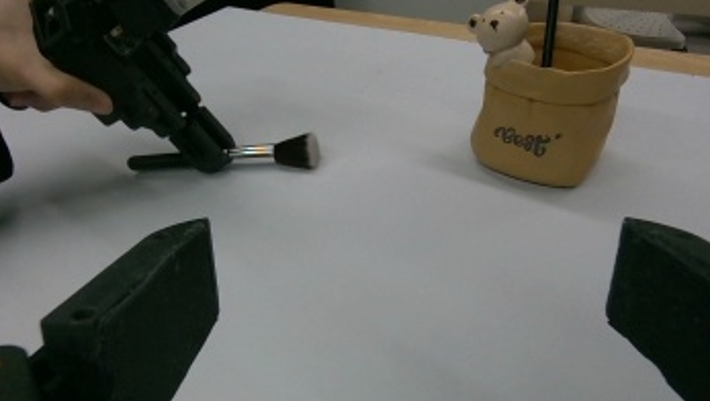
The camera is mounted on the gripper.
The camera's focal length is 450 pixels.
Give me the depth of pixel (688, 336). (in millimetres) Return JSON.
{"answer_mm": 74}
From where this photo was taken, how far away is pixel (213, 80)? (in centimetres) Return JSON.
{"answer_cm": 47.4}
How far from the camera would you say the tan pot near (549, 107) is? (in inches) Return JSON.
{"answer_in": 9.3}
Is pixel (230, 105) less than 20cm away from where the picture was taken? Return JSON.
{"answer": false}
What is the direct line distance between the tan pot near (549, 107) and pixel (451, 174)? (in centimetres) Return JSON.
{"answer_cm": 7.8}
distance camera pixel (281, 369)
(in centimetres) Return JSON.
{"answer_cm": 20.2}
